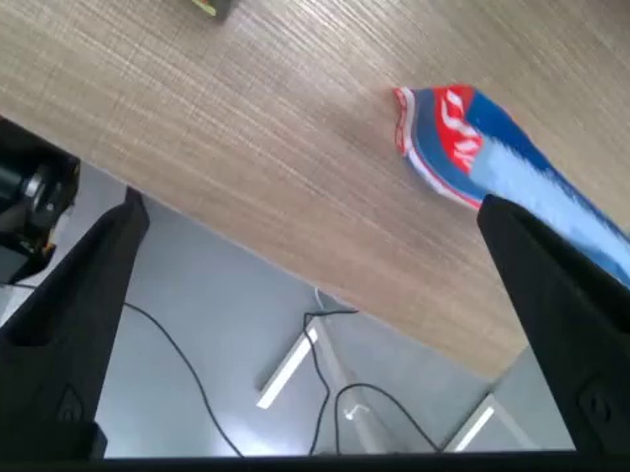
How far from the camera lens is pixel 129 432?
1199mm

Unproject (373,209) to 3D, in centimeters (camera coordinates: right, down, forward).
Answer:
(4.3, -2.1, 32.6)

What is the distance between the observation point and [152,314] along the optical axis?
1117mm

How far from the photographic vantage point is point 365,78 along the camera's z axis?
11.34 inches

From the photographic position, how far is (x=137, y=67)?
0.252 m

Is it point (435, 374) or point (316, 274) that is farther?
point (435, 374)

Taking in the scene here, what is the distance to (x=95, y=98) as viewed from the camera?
253 mm

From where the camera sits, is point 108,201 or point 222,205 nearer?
point 222,205

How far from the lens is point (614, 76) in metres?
0.330

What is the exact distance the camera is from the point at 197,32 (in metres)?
0.254

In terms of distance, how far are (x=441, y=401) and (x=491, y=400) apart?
0.164m

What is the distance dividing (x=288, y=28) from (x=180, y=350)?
3.526 feet

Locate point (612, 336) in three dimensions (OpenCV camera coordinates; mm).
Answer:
(51, 17, 78)

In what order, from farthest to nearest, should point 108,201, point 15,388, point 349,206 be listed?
point 108,201
point 349,206
point 15,388

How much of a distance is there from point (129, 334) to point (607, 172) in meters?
1.102

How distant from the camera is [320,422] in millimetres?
1305

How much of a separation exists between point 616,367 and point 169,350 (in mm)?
1216

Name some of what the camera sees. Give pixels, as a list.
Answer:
- packet (512,156)
